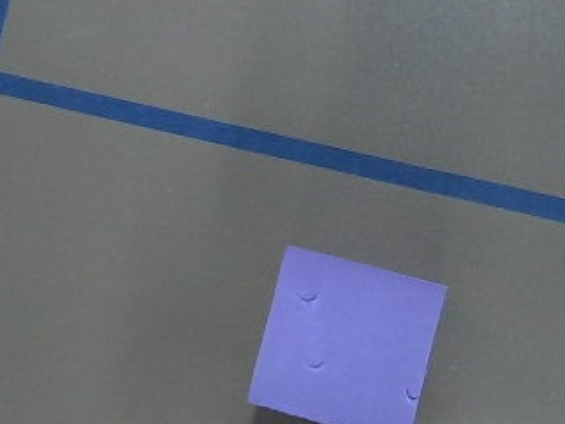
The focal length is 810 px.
From the lens, the spot at pixel (219,48) is about 0.378 m away.
Comparing how far the spot at pixel (520,124) and the spot at pixel (296,273) are from the camera, the farther is the spot at pixel (520,124).
Measured from the camera, the spot at pixel (4,115) is 0.390 m away.
The distance from the camera to the spot at pixel (58,308) is 0.376 m.
